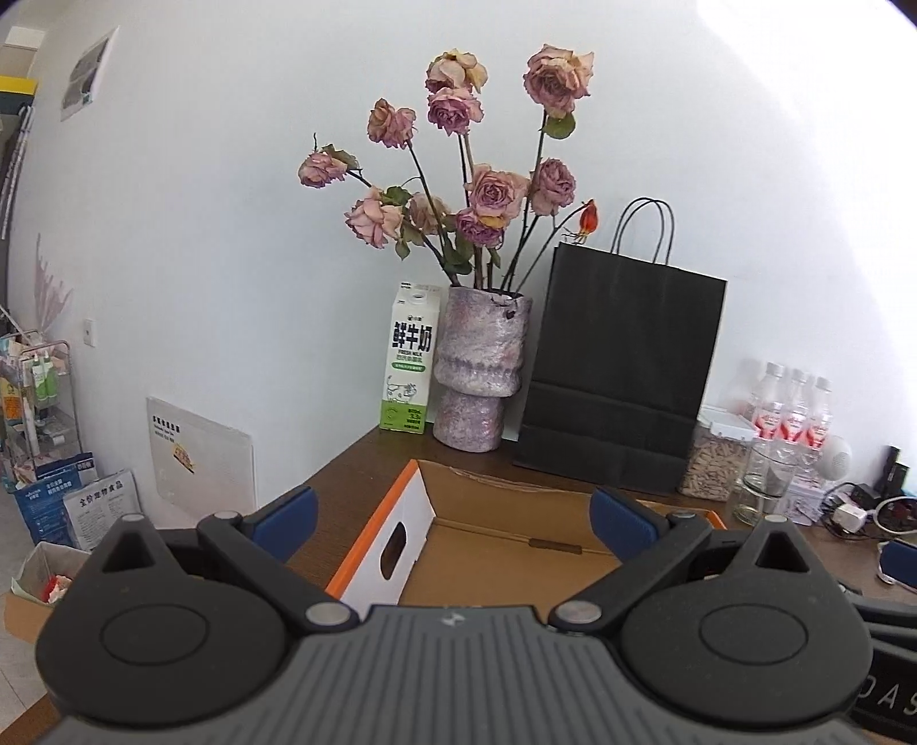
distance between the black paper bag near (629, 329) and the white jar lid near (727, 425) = 21 centimeters
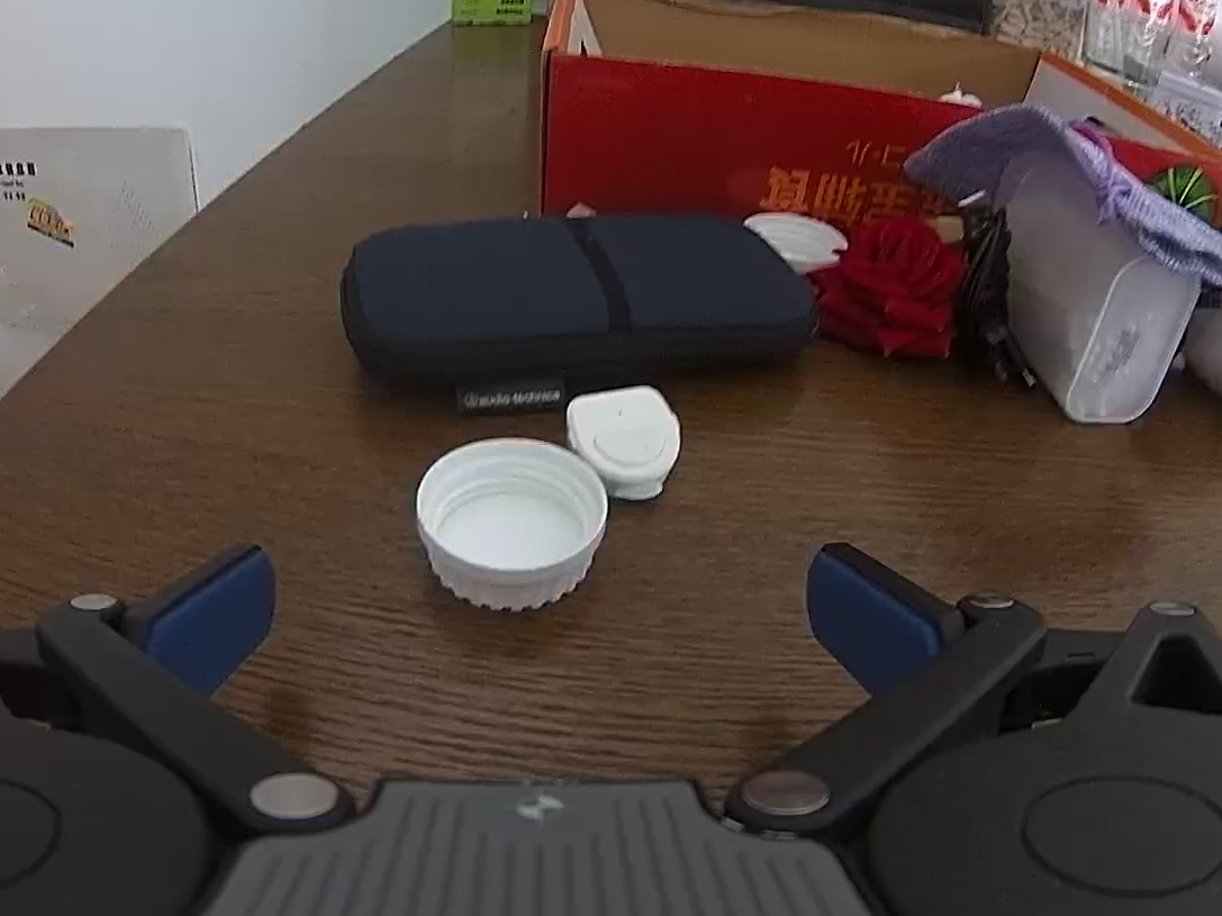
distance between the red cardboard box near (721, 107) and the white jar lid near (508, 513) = 19 centimeters
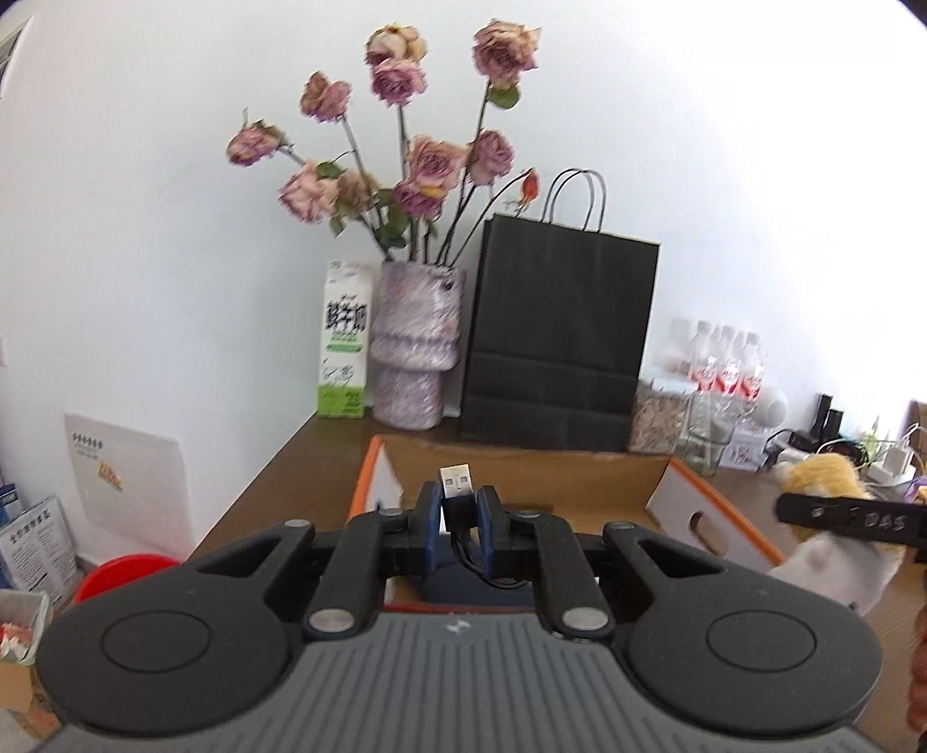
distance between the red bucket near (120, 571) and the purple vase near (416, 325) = 91 centimeters
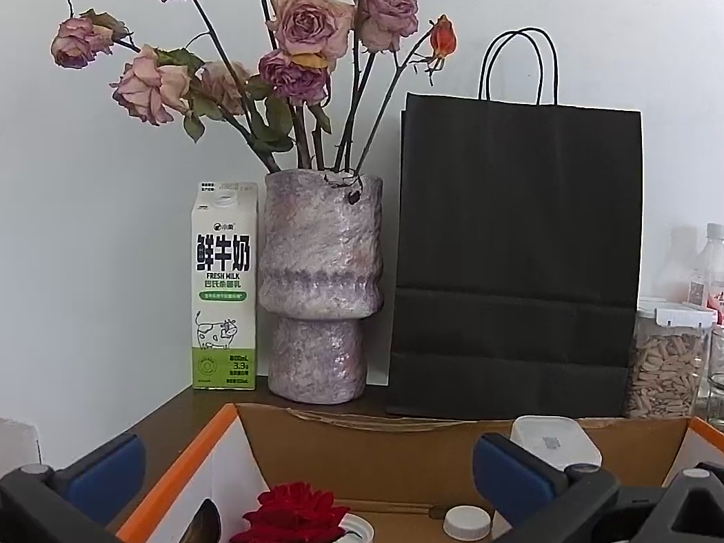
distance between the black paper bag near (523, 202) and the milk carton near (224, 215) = 32 centimeters
